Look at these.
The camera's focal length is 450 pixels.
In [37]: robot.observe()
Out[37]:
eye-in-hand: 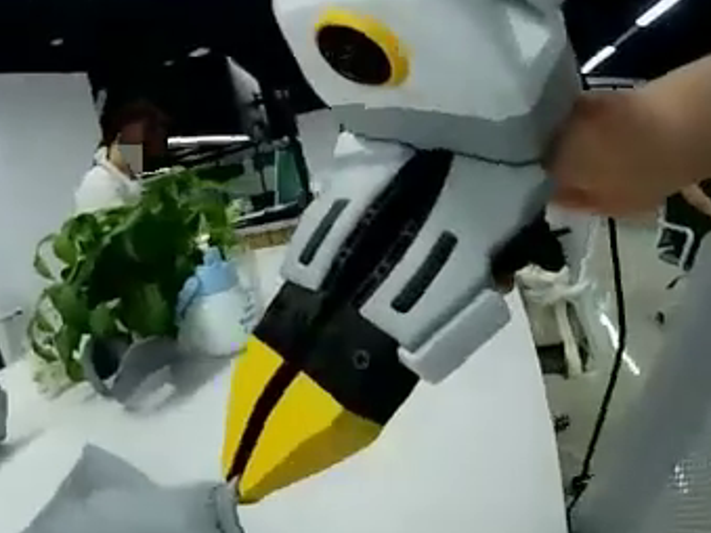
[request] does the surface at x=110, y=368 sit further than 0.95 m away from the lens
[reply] no
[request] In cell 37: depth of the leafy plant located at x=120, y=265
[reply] approximately 0.556 m
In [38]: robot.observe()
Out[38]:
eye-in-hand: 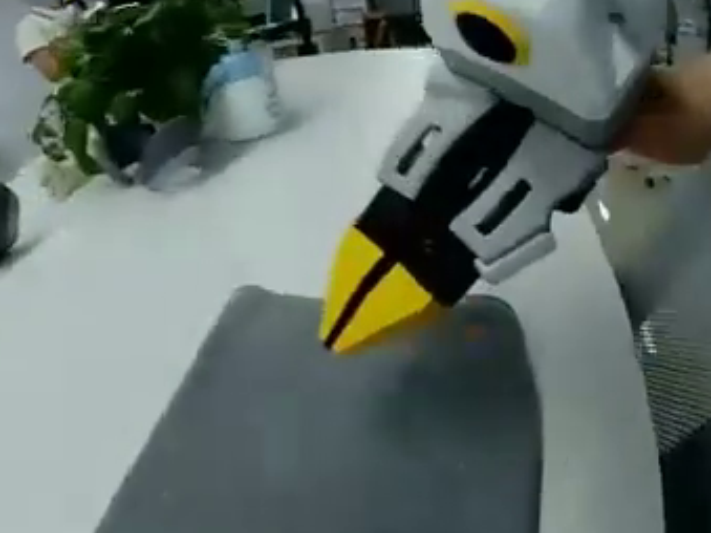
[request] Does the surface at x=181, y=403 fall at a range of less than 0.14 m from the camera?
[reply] no
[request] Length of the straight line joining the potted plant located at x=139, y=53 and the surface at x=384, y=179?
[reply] approximately 0.507 m
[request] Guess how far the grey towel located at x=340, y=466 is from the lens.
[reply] approximately 0.185 m
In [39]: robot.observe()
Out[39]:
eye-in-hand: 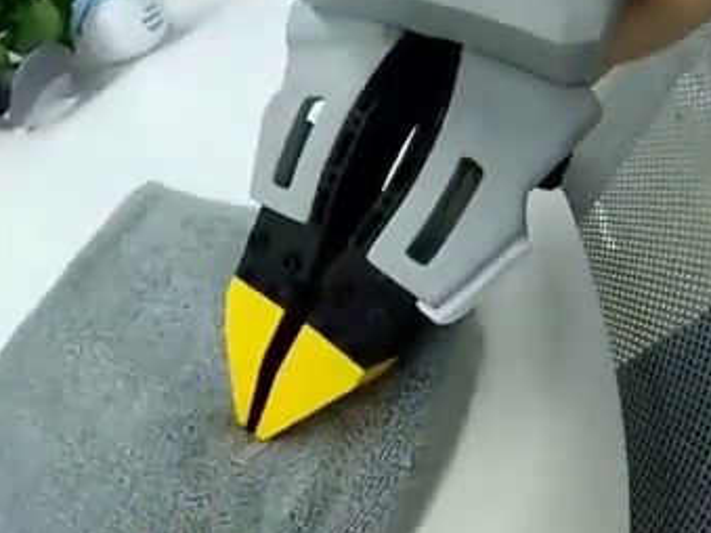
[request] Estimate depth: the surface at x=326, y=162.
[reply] approximately 0.114 m
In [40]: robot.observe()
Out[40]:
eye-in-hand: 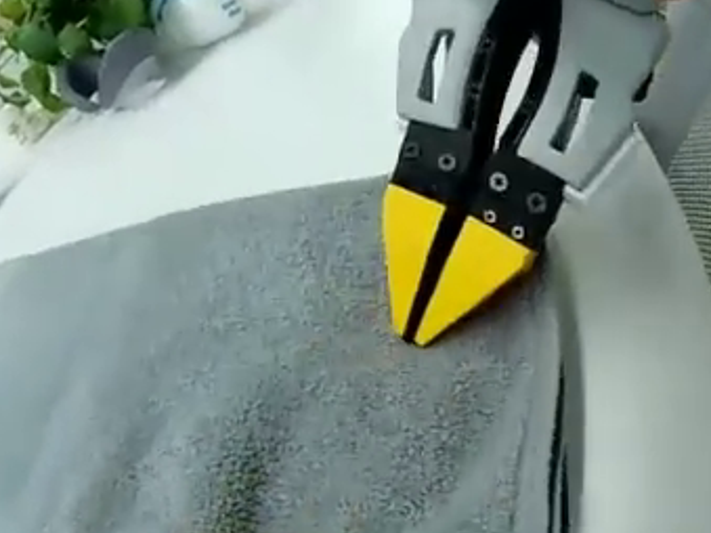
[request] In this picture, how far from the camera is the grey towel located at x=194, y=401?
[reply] approximately 0.141 m
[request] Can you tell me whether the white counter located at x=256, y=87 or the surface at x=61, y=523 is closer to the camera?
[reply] the surface at x=61, y=523
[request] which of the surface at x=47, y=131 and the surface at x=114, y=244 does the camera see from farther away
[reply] the surface at x=47, y=131
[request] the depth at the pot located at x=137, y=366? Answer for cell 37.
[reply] approximately 0.490 m
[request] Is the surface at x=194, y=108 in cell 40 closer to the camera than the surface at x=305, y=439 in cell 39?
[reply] no
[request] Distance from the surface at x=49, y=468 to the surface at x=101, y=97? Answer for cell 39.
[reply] approximately 0.433 m
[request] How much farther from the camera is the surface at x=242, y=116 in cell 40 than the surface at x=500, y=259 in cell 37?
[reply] 0.218 m
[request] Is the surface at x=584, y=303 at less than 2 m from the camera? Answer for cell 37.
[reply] yes
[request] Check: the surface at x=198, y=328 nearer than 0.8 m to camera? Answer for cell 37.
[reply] yes
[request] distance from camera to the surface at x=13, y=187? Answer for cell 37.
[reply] approximately 2.512 m
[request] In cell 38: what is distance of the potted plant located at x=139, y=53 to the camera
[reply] approximately 0.506 m
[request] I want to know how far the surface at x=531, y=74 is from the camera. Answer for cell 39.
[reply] approximately 0.085 m
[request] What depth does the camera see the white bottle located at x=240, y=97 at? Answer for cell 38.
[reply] approximately 0.591 m
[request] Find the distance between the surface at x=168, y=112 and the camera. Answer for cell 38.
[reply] approximately 0.540 m
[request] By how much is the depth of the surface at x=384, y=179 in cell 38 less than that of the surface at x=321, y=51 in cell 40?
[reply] 0.221 m
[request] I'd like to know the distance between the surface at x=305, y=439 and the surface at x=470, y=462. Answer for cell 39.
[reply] approximately 0.056 m
